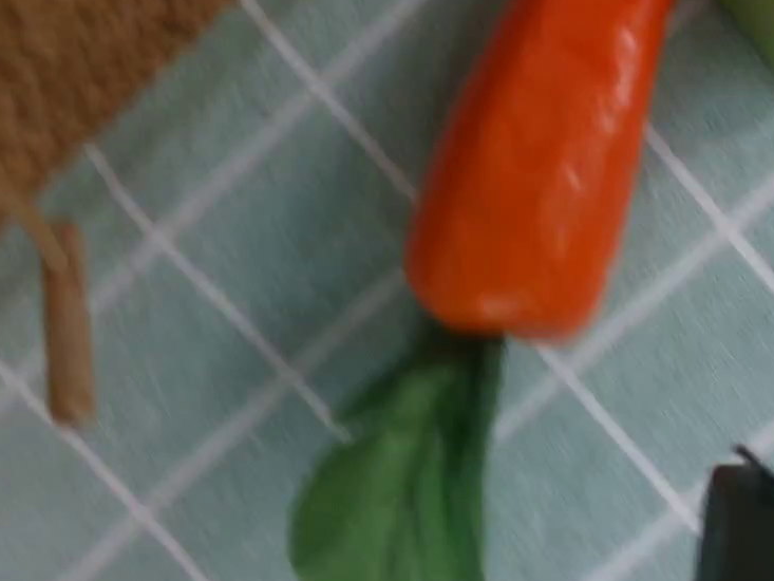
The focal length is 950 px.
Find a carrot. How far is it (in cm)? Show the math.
Position in the image: (526, 197)
Edges: (467, 83), (641, 134)
Apparent size = sqrt((641 - 467)^2 + (134 - 83)^2) = 181 px
Physical size: about 3.5 cm
Distance = focal length * physical size / apparent size = 950 * 3.5 / 181 = 18.4 cm
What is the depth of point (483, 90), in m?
0.18
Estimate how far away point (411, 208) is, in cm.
21.4
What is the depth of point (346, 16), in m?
0.21
